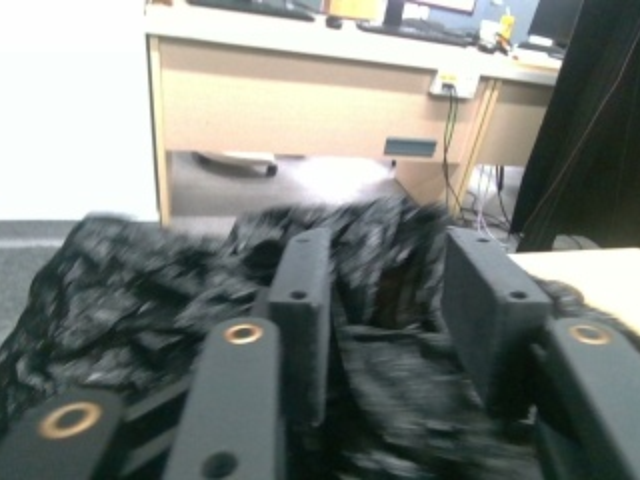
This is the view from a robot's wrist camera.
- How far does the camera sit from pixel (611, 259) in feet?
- 2.1 feet
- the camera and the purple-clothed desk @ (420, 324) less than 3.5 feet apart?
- No purple-clothed desk visible
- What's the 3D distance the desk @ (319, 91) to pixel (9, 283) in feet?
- 3.6 feet
